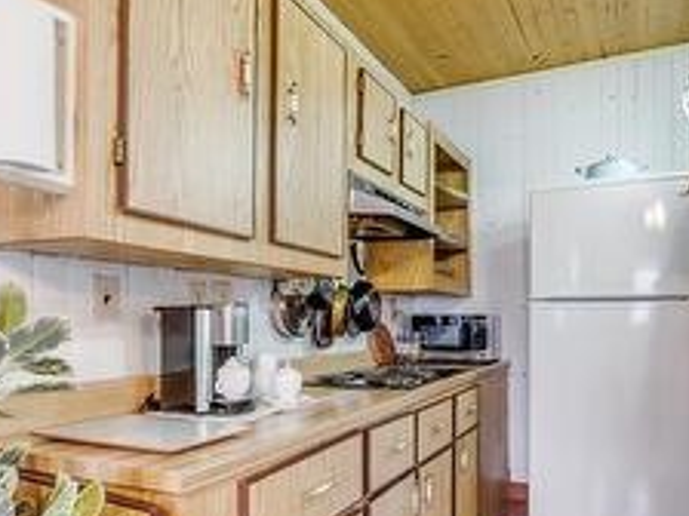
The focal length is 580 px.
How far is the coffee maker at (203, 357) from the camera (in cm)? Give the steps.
Opposite edges: (201, 303), (201, 413)
Physical size: about 27.5 cm
Apparent size = 413 - 303 = 110 px
Depth = focal length * physical size / apparent size = 580 * 27.5 / 110 = 145.0 cm
